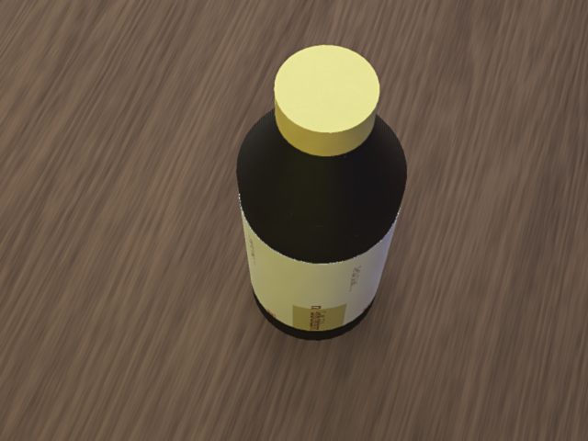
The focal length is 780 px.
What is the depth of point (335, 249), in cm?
25.5
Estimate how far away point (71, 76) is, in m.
0.409
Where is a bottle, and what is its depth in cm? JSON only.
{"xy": [320, 195], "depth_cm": 23.9}
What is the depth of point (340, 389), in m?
0.338
